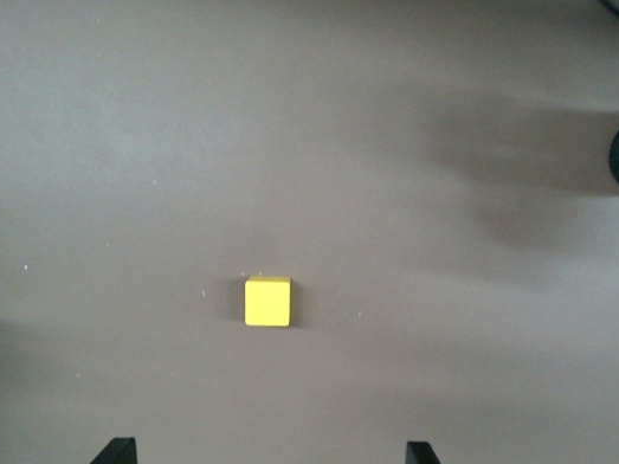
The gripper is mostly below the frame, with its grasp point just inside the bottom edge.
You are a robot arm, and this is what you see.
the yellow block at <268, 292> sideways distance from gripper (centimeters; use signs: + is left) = +3
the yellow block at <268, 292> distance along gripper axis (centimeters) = 35
